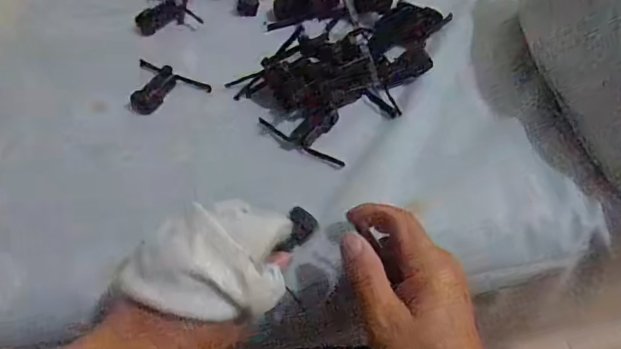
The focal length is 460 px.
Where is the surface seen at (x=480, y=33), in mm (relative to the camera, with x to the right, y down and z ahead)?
(157, -130, 423)

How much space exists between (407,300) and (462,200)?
0.109 meters

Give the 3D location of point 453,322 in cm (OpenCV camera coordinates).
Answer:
(7.8, 8.1, 24.8)

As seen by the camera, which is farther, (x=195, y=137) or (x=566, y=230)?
(x=195, y=137)

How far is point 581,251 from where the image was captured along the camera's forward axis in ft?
1.086

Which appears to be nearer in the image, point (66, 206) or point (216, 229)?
point (216, 229)

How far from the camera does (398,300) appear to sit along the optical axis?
255 millimetres

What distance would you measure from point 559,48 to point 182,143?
313 mm

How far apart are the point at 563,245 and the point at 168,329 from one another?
0.899 feet

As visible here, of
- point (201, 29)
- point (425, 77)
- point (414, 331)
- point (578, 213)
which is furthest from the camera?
point (201, 29)

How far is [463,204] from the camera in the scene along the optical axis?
0.331 m

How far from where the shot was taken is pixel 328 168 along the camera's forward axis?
360 mm

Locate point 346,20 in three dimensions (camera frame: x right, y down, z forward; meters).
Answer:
(0.035, -0.147, 0.440)

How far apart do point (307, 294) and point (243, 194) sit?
94 mm

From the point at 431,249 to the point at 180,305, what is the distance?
0.144 metres

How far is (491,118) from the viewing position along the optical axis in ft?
1.227

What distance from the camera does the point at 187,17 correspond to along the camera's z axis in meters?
0.477

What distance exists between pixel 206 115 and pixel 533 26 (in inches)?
11.36

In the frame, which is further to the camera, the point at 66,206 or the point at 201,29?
the point at 201,29

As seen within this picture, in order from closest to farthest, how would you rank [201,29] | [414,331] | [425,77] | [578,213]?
[414,331], [578,213], [425,77], [201,29]

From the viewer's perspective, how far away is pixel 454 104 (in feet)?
1.276

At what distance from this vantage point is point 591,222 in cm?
32.6

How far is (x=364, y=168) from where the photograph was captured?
35.5 cm
